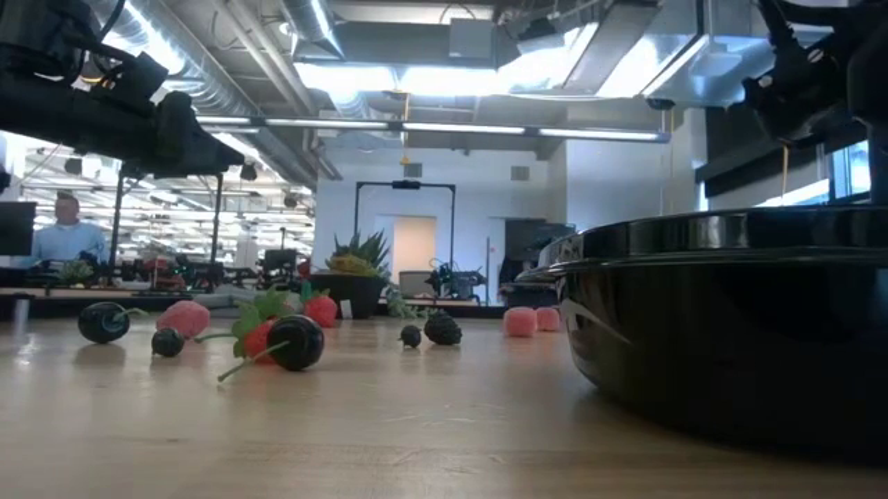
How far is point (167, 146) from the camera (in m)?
0.412
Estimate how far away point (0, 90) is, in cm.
38.3
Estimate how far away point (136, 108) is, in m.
0.456
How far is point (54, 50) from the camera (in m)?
0.407
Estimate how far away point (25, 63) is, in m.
0.414
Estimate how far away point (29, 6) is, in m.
0.399
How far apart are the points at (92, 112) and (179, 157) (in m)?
0.093
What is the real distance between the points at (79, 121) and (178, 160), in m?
0.091
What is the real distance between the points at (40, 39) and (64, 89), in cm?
4.3
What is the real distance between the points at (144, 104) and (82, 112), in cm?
5.3
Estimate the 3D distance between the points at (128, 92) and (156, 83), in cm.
2.8
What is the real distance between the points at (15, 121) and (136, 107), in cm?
9.2
